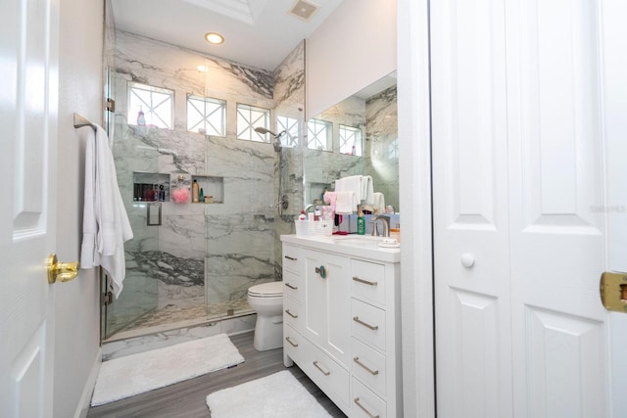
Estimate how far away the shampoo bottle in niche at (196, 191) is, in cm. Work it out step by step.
Edge pixels: (195, 179), (195, 202)
Actual size: about 26.2 cm
Apparent size = 202 - 179 = 23 px
Focal length: about 270 px
Depth = focal length * actual size / apparent size = 270 * 26.2 / 23 = 307.6 cm
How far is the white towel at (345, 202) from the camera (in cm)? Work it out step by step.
Edge pixels: (335, 203), (359, 203)
Actual size: about 18.2 cm
Apparent size = 359 - 335 = 24 px
Depth = focal length * actual size / apparent size = 270 * 18.2 / 24 = 204.8 cm
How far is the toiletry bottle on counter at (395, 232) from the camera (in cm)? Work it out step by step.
Edge pixels: (397, 223), (397, 242)
Actual size: about 12.5 cm
Apparent size = 242 - 223 = 19 px
Depth = focal length * actual size / apparent size = 270 * 12.5 / 19 = 177.6 cm
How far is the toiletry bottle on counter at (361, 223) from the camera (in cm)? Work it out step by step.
Edge pixels: (361, 208), (361, 235)
Actual size: about 20.4 cm
Apparent size = 235 - 208 = 27 px
Depth = focal length * actual size / apparent size = 270 * 20.4 / 27 = 204.0 cm
